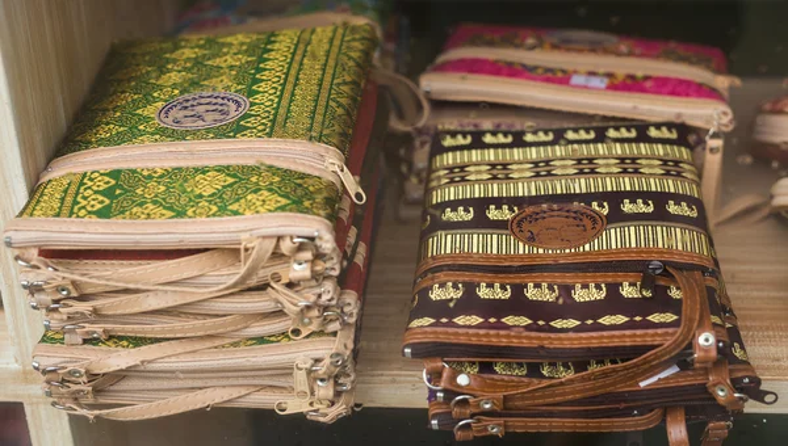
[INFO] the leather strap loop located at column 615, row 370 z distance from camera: 926 millimetres.
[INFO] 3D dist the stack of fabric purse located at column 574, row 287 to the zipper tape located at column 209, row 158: 248 millimetres.
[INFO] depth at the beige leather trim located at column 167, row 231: 924 millimetres.
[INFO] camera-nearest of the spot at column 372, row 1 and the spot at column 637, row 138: The spot at column 637, row 138.
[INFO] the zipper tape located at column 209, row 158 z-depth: 976 millimetres.
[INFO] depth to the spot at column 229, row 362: 968 millimetres.
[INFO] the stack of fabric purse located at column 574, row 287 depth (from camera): 971 millimetres.
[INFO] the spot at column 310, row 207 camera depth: 924 millimetres.
